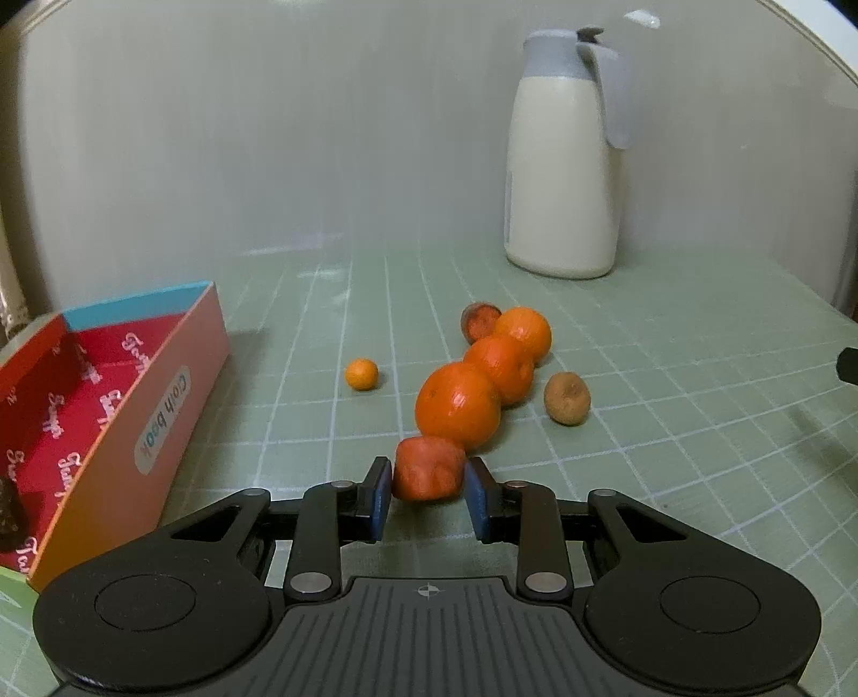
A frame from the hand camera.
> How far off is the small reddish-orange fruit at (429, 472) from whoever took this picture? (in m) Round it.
approx. 0.16 m
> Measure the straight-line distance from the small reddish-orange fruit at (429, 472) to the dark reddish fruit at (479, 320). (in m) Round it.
approx. 0.14 m
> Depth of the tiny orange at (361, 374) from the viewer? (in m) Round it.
approx. 0.23 m
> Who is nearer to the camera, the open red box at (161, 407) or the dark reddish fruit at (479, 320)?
the open red box
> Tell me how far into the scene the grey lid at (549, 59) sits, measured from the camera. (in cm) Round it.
approx. 29 cm
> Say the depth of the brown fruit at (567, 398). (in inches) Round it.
approx. 8 in
